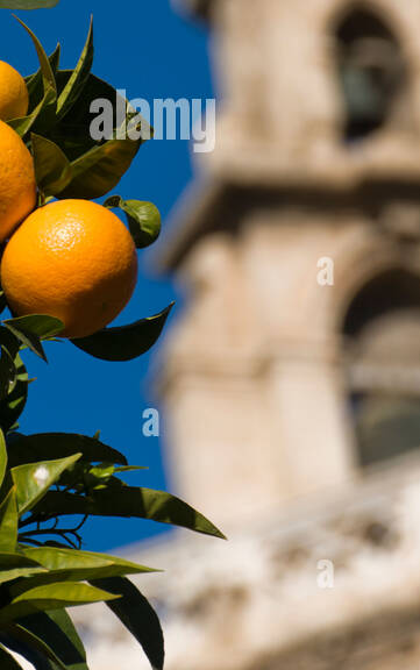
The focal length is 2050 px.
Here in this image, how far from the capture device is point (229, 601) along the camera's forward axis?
17978 mm

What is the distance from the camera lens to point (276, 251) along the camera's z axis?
23.1 m

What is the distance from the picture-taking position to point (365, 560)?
17.7 metres

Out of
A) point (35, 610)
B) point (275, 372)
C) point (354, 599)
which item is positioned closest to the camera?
point (35, 610)

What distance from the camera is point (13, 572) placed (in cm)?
208

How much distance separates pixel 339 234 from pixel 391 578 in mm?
7052

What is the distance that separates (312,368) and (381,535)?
5081 mm

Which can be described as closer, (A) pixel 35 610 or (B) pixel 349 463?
(A) pixel 35 610

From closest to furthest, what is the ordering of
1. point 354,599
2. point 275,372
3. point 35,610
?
point 35,610 < point 354,599 < point 275,372

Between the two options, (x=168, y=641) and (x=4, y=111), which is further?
(x=168, y=641)

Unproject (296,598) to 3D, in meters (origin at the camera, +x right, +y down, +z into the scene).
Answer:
(0.74, 2.25, 17.88)

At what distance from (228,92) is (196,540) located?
874cm

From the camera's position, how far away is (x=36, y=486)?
2216 millimetres

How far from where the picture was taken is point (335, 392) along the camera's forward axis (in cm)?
2277

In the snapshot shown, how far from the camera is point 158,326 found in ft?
8.18

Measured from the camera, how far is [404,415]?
23.9 meters

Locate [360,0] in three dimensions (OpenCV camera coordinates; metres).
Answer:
(1.94, -4.30, 26.26)

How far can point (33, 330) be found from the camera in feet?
7.62

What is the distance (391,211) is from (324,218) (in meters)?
0.80

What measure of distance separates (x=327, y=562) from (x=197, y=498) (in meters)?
4.46

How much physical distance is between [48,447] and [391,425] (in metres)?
21.6

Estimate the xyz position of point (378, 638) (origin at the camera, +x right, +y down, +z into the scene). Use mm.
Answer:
(1399, 2510, 17355)

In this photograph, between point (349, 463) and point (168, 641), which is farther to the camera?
point (349, 463)
